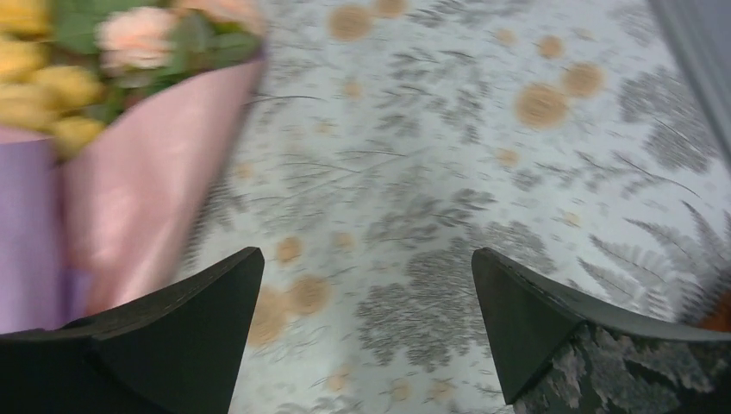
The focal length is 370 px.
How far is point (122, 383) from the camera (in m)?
0.067
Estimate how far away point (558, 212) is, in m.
0.282
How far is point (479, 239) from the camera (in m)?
0.285
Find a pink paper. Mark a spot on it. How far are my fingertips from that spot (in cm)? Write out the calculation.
Where the fingertips would meet: pixel (367, 257), depth ≈ 14.9 cm
Pink paper: pixel (138, 177), depth ≈ 27.8 cm
Ahead = object depth − fingertip depth = 27.8 − 14.9 = 12.9 cm
Right of the fingertips ≈ -17.3 cm
Down from the fingertips ≈ -4.4 cm
Distance = √(ahead² + right² + down²) = √(12.9² + (-17.3)² + (-4.4)²) = 22.0 cm
